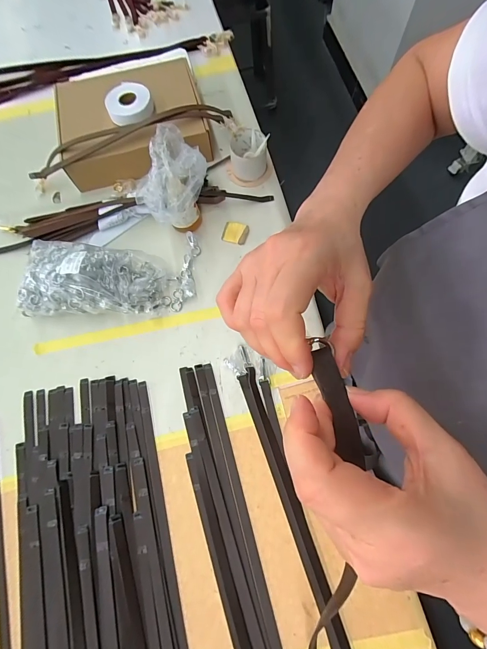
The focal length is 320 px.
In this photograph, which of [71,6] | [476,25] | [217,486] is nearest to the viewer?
[476,25]

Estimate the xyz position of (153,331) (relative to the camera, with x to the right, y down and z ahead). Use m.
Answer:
(-0.180, 0.014, 0.633)

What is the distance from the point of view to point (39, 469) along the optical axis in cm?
55.0

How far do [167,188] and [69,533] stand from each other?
60.8 cm

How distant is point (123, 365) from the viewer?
61.2 centimetres

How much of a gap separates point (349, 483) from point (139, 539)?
1.689ft

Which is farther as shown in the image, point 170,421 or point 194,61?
point 194,61

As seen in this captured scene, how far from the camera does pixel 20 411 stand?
59.3 cm

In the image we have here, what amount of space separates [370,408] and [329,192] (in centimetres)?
17.1

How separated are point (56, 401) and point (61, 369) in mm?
62

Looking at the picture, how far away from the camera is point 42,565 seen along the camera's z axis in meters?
0.501

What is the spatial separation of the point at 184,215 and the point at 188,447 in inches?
17.44

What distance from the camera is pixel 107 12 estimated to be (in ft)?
3.095

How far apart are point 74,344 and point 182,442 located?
0.292 meters

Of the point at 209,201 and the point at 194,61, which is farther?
the point at 194,61

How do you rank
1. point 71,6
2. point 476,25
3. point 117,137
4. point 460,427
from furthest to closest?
point 71,6 → point 117,137 → point 476,25 → point 460,427

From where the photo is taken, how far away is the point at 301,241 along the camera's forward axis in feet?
0.627

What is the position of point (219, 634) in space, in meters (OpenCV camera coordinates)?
(-0.035, 0.460, 0.471)

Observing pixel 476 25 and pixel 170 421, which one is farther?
pixel 170 421

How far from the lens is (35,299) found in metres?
0.609

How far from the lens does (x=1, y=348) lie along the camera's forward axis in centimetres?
66.2

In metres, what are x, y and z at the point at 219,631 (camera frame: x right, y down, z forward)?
(-0.035, 0.455, 0.472)

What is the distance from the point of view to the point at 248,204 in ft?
2.349
